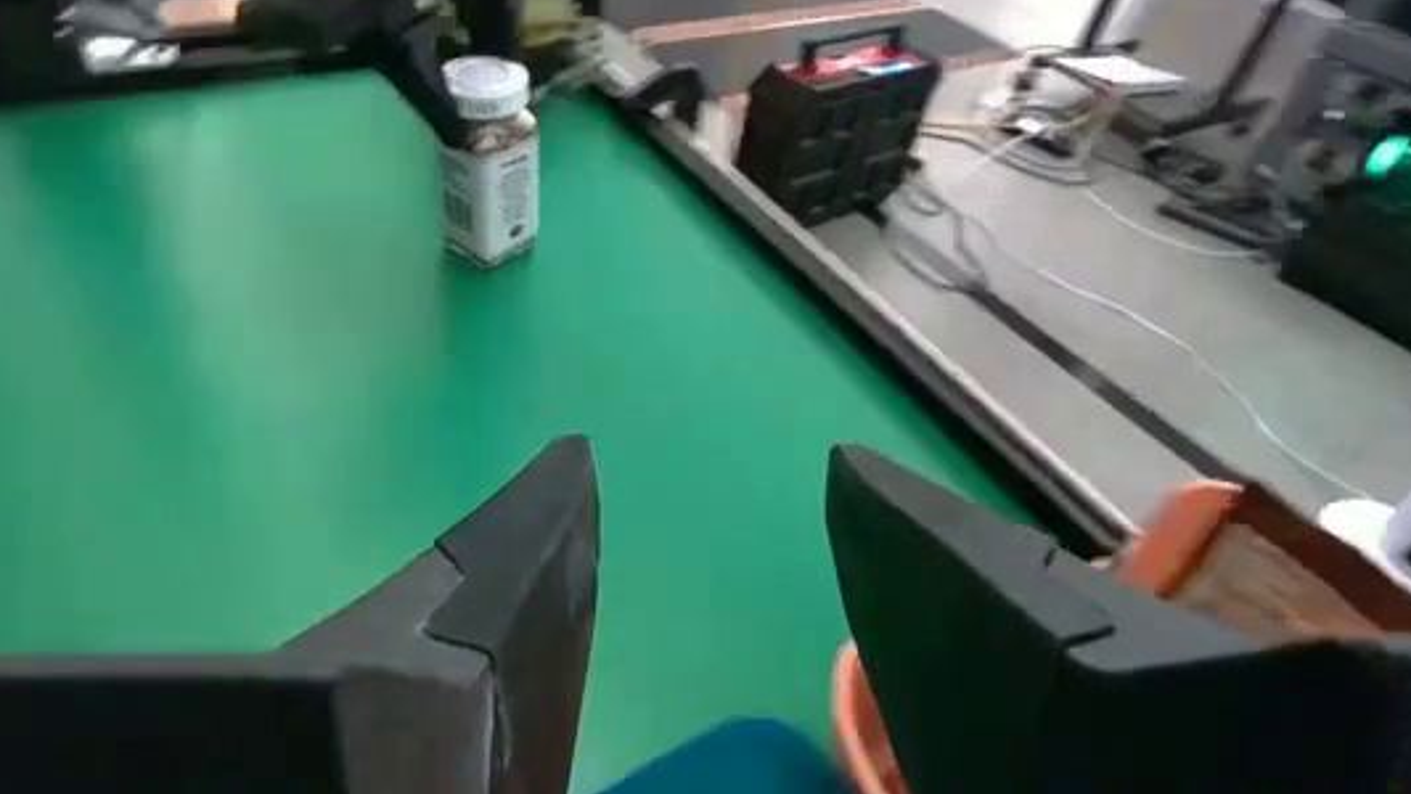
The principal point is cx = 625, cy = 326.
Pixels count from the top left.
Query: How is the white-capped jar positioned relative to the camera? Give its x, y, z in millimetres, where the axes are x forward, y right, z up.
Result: [458, -74, 78]
